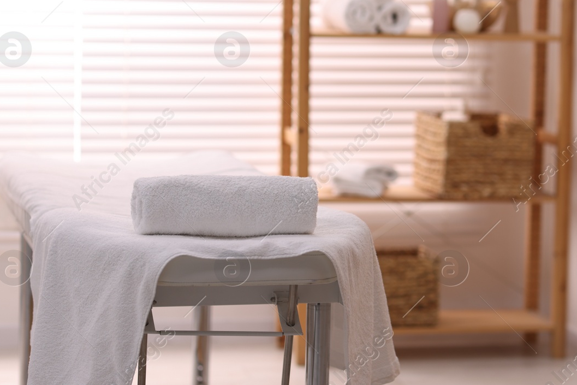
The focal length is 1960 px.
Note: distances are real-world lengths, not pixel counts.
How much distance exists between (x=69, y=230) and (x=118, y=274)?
228 millimetres

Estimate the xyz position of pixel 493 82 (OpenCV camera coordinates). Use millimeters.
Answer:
(761, -410, 7275)

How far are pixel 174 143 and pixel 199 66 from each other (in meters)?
0.28

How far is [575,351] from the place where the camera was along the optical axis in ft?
22.4

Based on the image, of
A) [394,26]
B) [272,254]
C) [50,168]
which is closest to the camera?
[272,254]

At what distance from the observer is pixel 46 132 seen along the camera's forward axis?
6.62m

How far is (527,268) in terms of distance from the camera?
7057 millimetres

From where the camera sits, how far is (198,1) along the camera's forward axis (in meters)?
6.75

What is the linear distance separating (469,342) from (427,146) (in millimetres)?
883

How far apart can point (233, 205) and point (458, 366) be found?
3.50 metres

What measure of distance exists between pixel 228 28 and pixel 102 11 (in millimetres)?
463

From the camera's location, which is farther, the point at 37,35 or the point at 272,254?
the point at 37,35

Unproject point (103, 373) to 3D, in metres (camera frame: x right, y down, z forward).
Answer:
(-0.27, 0.27, 2.91)

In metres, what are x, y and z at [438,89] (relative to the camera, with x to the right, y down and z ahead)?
(0.55, -0.37, 7.14)

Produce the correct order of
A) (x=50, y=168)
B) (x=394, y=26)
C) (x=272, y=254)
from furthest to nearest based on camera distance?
(x=394, y=26) → (x=50, y=168) → (x=272, y=254)

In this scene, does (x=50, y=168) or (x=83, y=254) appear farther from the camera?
(x=50, y=168)

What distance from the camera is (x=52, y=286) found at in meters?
3.08

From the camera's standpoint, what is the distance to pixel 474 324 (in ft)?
21.7

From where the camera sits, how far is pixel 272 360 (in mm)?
6487

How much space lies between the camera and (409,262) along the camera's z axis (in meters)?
6.37

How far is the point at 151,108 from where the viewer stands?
22.2 feet

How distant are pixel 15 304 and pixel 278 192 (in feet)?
12.0

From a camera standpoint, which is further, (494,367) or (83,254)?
(494,367)
